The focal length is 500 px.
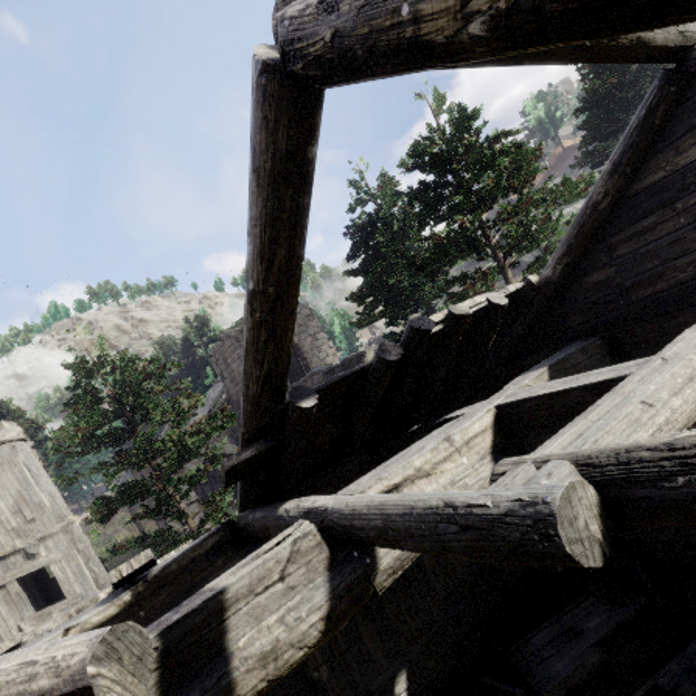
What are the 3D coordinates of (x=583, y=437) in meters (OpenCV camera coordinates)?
(1.40, 0.55, 2.94)

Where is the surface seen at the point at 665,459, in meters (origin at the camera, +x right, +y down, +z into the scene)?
(1.45, 0.52, 2.25)

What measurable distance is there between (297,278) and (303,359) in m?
27.2

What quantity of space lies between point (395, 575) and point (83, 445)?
546 inches

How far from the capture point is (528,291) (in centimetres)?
734

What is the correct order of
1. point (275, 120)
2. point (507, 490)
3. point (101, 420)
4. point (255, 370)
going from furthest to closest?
point (101, 420) > point (255, 370) > point (275, 120) > point (507, 490)

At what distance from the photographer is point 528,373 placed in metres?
6.05

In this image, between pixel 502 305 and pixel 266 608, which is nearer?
pixel 266 608

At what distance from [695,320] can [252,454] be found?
5.23 metres

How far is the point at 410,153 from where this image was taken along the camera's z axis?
14.2 m

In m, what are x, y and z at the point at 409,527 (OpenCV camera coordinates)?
(0.40, 1.19, 3.17)

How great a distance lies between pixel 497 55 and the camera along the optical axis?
2253mm

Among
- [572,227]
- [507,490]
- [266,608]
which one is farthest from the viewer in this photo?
[572,227]

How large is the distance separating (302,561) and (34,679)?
186 cm

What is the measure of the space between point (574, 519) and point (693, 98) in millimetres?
5403

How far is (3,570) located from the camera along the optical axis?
36.7 ft

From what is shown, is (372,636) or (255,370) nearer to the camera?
(255,370)

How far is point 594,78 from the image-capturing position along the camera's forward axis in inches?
810

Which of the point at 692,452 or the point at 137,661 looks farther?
the point at 137,661

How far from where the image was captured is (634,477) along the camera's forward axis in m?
2.34

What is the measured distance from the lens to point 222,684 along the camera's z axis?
319 centimetres

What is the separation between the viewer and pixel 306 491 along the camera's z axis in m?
6.57

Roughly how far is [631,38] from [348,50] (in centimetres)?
365
